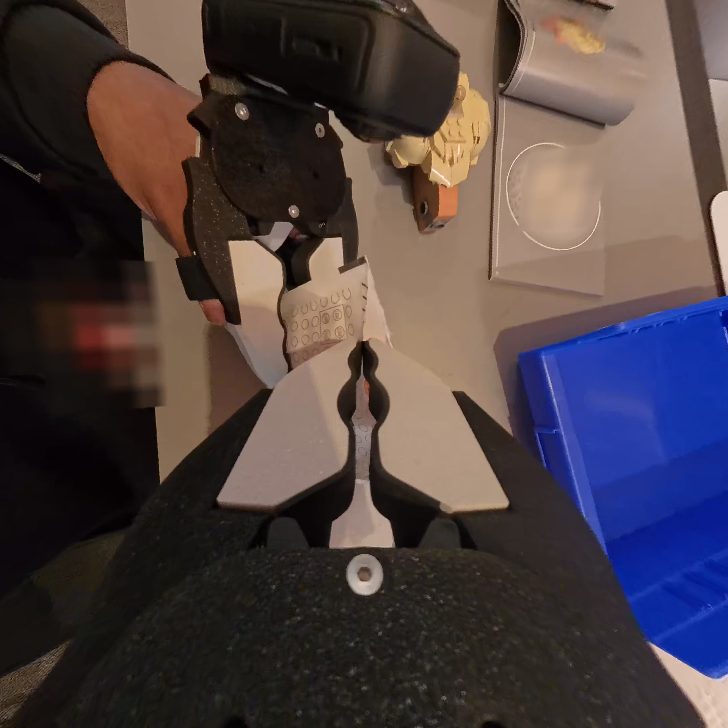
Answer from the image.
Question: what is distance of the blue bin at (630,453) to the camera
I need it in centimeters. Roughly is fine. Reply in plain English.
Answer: The estimated depth of the blue bin at (630,453) from the camera is 30 cm.

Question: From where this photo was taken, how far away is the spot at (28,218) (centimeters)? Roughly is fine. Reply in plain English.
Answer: From where the picture was taken, the spot at (28,218) is about 20 cm away.

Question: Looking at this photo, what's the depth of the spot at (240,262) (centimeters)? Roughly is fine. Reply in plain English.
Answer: The spot at (240,262) appears at a camera distance of 15 cm.

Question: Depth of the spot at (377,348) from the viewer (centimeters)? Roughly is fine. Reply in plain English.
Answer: From where the picture was taken, the spot at (377,348) is about 12 cm away.

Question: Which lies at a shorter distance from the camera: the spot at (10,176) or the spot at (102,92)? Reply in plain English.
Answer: Weighing the spot at (10,176) against the spot at (102,92) for camera distance, the nearer is the spot at (102,92).

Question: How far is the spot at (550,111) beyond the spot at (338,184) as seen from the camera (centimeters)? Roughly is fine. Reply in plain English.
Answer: The depth gap between the spot at (338,184) and the farther spot at (550,111) is 14 cm.

